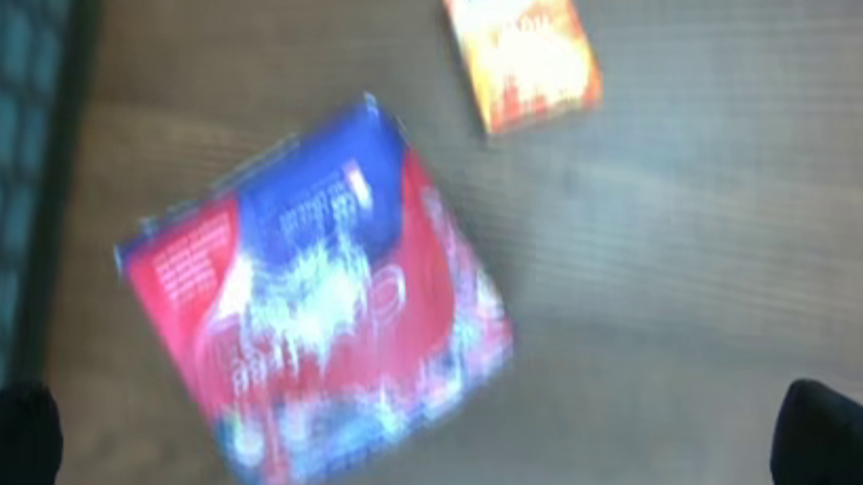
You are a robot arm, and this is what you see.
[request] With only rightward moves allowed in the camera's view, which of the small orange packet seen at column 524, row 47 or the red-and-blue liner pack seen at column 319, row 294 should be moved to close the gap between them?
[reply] the red-and-blue liner pack
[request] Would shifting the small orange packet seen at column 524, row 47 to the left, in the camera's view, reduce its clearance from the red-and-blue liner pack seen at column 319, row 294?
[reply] yes
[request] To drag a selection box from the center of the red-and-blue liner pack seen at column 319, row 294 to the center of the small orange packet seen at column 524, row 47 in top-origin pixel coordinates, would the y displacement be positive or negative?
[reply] negative
